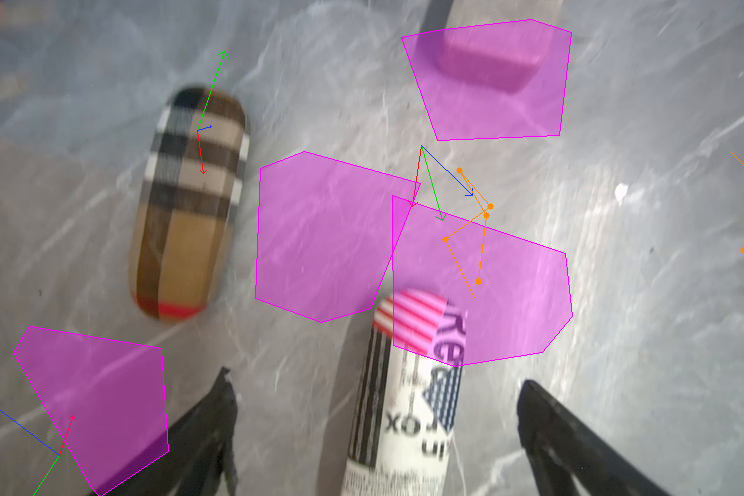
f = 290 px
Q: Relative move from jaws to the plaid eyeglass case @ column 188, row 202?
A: Left: 130 mm, up: 16 mm, forward: 123 mm
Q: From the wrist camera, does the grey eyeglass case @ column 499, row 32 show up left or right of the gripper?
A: Right
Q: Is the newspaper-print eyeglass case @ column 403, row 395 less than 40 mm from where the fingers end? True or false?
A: False
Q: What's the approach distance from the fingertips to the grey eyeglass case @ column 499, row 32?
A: About 155 mm
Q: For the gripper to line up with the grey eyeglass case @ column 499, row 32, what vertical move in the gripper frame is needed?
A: Up: 111 mm
